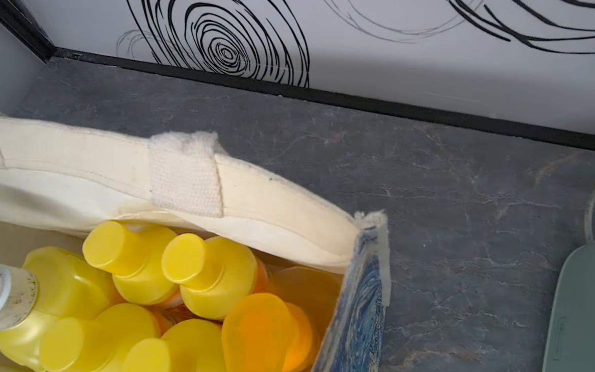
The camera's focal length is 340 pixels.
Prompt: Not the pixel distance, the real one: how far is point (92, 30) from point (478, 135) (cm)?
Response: 70.7 centimeters

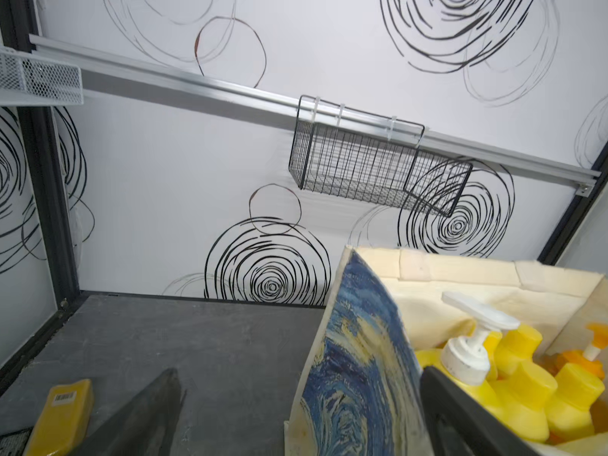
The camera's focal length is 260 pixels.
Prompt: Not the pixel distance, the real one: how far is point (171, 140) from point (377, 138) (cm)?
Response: 40.7 centimeters

